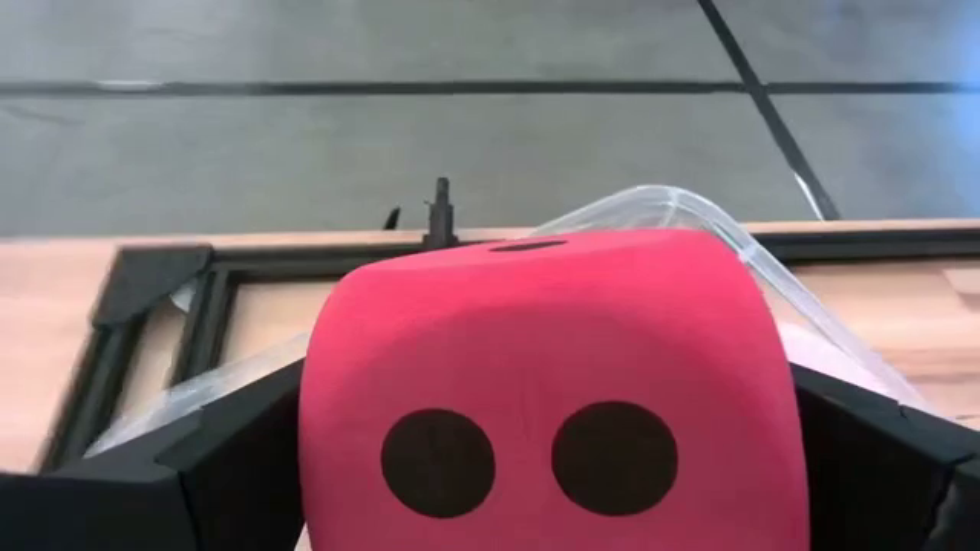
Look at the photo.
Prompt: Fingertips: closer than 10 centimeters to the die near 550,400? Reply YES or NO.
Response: YES

